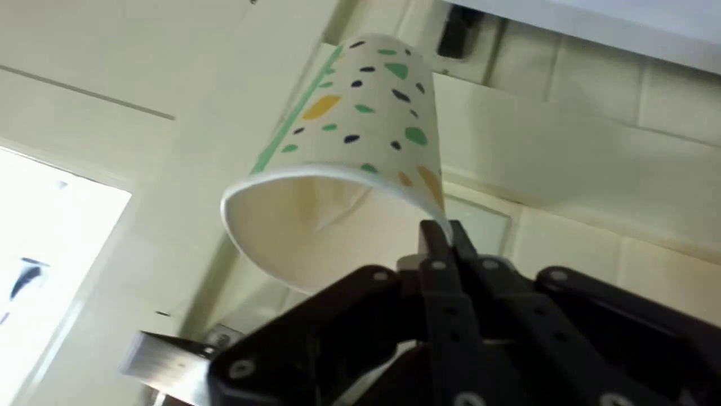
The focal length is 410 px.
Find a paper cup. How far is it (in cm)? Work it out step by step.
Pixel: (339, 192)
Opposite edges: (286, 283), (433, 93)
Size in the image = sqrt((433 - 286)^2 + (283 - 93)^2) = 240 px
Actual size: about 11.7 cm
Depth = focal length * actual size / size in the image = 410 * 11.7 / 240 = 20.0 cm
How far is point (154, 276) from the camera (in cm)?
35.0
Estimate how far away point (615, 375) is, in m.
0.075
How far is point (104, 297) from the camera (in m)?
0.350
